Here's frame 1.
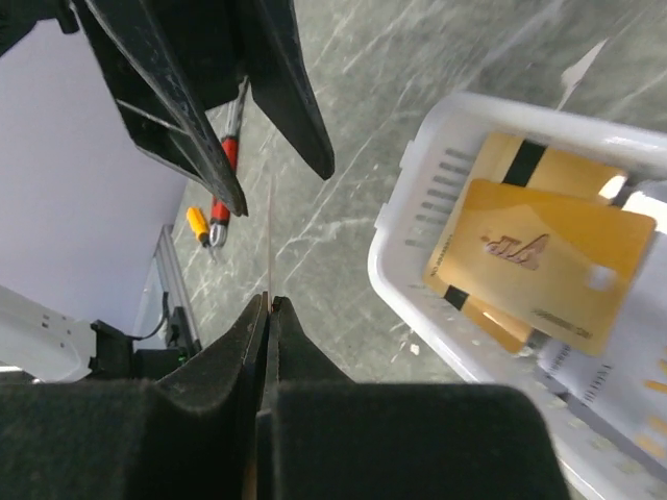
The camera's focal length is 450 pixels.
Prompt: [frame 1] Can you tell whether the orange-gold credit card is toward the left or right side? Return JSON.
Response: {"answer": "right"}

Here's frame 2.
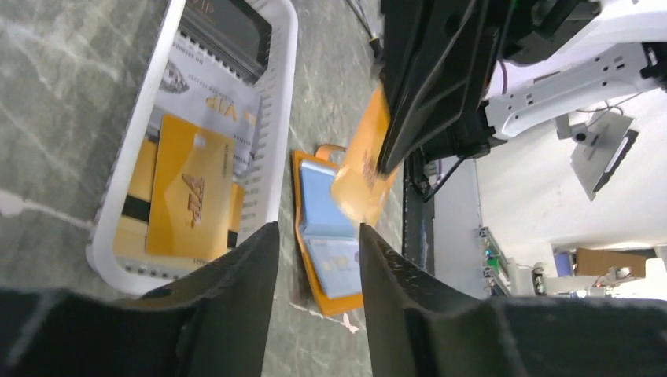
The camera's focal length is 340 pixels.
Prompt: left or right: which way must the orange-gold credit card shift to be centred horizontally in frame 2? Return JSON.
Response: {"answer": "right"}

